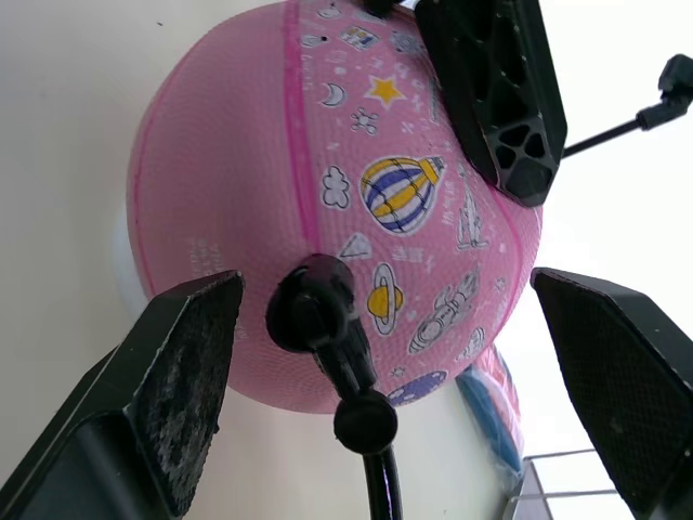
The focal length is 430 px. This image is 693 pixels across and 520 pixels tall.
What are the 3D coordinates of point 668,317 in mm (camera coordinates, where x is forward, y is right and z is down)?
(68, 53, 10)

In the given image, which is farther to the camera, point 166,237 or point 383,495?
point 166,237

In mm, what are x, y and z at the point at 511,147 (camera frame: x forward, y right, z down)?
(113, 44, -29)

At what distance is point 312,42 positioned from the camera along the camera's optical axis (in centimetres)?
11.2

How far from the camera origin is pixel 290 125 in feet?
0.339

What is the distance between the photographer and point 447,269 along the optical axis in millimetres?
113

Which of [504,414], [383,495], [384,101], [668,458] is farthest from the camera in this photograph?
[504,414]

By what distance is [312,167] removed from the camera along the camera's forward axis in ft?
0.337

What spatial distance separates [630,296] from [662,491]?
0.031 metres

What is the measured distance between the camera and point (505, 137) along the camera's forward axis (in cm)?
11.2

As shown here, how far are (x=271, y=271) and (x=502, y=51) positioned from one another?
7.7 cm

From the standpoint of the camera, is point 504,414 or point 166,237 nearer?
point 166,237

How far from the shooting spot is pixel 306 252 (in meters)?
0.101

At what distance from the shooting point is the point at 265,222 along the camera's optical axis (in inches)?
4.01

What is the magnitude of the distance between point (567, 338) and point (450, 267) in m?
0.035

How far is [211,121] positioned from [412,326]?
0.249ft

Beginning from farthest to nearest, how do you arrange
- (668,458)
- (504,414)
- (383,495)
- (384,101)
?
(504,414)
(384,101)
(383,495)
(668,458)

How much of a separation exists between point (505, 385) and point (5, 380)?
0.498 m

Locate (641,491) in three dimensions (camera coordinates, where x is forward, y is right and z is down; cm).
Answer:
(6.7, 4.7, 3.8)

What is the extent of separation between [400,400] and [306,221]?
0.068 metres

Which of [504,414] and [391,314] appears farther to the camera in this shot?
[504,414]

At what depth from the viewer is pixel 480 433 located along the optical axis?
48.6cm

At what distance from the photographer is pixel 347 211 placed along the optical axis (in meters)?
0.103
